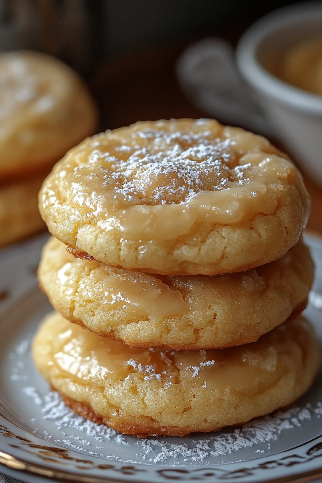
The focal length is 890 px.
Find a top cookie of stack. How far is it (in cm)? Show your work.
Position in the image: (176, 198)
Edge pixels: (39, 196), (307, 202)
Span in the image = √((307 − 39)² + (202 − 196)²) = 268 px
Actual span ≈ 7.3 cm
Depth = focal length × actual span ÷ span in the image = 890 × 7.3 ÷ 268 = 24.2 cm
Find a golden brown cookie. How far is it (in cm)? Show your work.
Position in the image: (175, 299)
Edge pixels: (46, 293), (304, 303)
Span in the image = √((304 − 46)² + (303 − 293)²) = 258 px
Actual span ≈ 7.0 cm
Depth = focal length × actual span ÷ span in the image = 890 × 7.0 ÷ 258 = 24.1 cm
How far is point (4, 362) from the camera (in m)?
0.283
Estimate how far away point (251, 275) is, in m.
0.247
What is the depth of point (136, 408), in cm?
24.5
